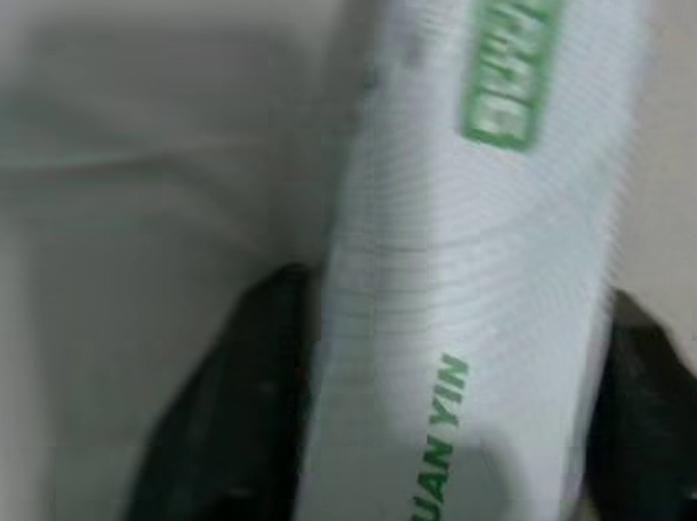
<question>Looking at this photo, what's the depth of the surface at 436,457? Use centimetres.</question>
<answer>7.4 cm</answer>
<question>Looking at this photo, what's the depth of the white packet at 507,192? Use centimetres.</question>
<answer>7.2 cm</answer>
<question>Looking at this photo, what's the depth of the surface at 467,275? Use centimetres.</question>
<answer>7.2 cm</answer>
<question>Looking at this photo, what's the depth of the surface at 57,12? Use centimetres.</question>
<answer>9.3 cm</answer>
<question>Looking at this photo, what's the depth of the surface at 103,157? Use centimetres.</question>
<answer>9.4 cm</answer>
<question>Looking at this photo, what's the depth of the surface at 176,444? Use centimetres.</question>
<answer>7.0 cm</answer>
